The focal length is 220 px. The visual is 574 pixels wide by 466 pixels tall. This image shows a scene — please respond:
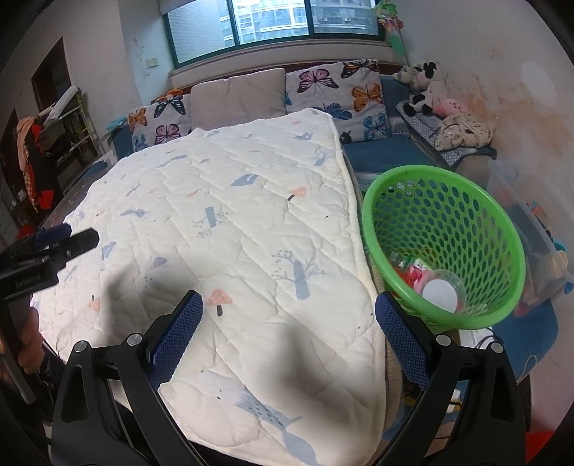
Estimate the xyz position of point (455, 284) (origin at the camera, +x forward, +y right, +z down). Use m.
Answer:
(0.296, 0.288, 0.092)

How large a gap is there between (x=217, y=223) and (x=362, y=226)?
18.7 cm

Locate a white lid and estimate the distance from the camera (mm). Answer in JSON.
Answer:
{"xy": [440, 294], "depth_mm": 298}

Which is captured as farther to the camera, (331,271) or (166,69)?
(166,69)

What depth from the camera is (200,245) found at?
265mm

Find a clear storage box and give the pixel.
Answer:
[523,229]

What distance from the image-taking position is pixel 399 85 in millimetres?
1001

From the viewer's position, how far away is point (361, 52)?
1.369m

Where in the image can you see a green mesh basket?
[445,247]

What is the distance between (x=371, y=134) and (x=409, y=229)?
0.897 metres

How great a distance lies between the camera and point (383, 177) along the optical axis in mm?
296

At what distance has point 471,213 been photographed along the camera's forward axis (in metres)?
0.288

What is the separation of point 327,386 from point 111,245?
0.384 meters

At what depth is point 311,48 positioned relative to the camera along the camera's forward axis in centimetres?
139.2

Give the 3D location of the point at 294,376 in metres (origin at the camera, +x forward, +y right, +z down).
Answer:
(0.149, 0.005, 0.116)

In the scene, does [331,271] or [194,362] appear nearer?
[194,362]

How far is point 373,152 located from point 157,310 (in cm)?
109.4

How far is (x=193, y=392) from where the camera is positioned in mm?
141

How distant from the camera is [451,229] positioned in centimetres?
34.1

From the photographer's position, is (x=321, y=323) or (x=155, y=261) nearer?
(x=321, y=323)
